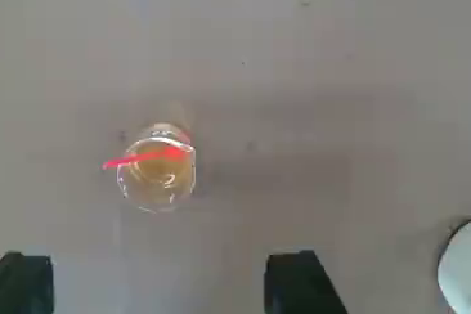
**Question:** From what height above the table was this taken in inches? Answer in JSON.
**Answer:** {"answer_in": 22.3}

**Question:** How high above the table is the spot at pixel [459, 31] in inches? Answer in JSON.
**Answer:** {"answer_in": 0.0}

